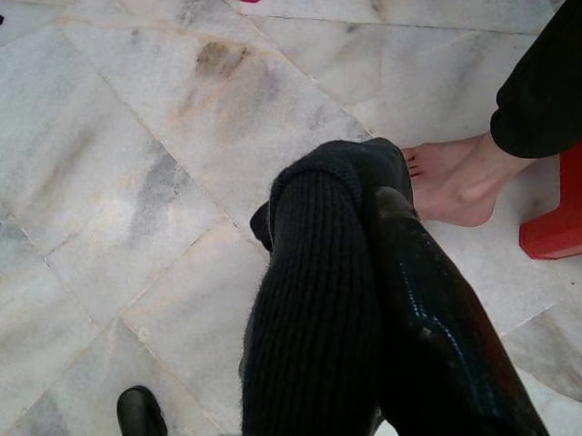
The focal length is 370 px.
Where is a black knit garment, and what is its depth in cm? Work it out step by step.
Location: (314, 286)
Endpoints: (256, 299), (376, 299)
Apparent span = 376 - 256 = 120 px
Physical span ~ 2.1 cm
Depth = focal length * physical span / apparent span = 370 * 2.1 / 120 = 6.5 cm
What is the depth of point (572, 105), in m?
0.356
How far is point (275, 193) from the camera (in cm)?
8.2
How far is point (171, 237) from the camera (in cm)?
69.2
